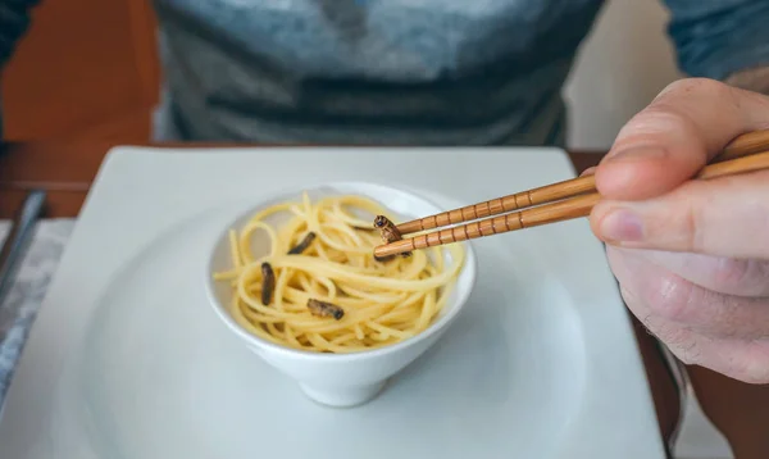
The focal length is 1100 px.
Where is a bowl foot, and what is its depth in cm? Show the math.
Pixel: (342, 394)
Endpoints: (306, 395), (381, 391)
Size in the image = sqrt((381 - 306)**2 + (395 - 391)**2) = 75 px
Actual size ~ 3.2 cm
Distance = focal length * actual size / size in the image = 1100 * 3.2 / 75 = 46.9 cm
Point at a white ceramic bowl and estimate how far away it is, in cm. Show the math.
Pixel: (341, 367)
Endpoints: (226, 323), (469, 292)
Size in the image = sqrt((469 - 226)**2 + (323 - 292)**2) = 245 px
Actual size ~ 10.0 cm
Distance = focal length * actual size / size in the image = 1100 * 10.0 / 245 = 44.9 cm
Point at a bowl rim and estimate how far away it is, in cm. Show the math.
Pixel: (332, 355)
Endpoints: (204, 273), (473, 289)
Size in the image = sqrt((473 - 204)**2 + (289 - 273)**2) = 269 px
Actual size ~ 11.2 cm
Distance = focal length * actual size / size in the image = 1100 * 11.2 / 269 = 45.8 cm
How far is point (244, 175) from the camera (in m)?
0.61
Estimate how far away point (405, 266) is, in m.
0.52
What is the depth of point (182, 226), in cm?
57.0
